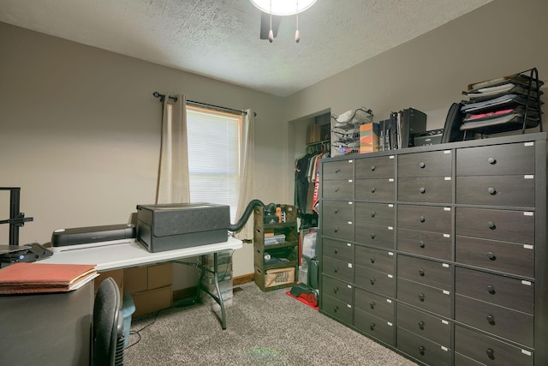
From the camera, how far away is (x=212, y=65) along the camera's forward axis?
2721 millimetres

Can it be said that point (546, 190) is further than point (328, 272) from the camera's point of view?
No

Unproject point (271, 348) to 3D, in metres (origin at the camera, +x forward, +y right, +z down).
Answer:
(1.94, -0.02, 1.29)

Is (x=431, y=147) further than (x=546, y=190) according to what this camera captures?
Yes

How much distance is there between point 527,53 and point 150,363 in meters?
3.35

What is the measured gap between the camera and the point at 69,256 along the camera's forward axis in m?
1.74

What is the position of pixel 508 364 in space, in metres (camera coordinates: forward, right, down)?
(1.37, 1.29, 1.00)

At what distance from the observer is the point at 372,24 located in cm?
201

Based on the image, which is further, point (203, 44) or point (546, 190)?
point (203, 44)

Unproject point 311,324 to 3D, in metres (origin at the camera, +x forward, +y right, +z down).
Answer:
(2.28, 0.34, 1.30)

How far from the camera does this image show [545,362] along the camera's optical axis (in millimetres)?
1328

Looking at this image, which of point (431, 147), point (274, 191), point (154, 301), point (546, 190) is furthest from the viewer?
point (274, 191)

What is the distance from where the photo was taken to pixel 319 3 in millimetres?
1769

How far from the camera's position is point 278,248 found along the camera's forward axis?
3.19 m

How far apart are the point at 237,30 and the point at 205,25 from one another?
26 centimetres

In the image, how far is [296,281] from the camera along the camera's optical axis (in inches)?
127

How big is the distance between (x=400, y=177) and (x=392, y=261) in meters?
0.64

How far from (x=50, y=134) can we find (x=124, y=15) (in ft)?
4.01

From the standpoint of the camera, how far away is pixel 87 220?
2344 millimetres

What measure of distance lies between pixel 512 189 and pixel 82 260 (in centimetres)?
267

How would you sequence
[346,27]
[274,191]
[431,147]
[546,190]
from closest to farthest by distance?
[546,190]
[431,147]
[346,27]
[274,191]

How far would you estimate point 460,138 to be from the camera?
1730 mm

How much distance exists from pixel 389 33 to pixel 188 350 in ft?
10.1
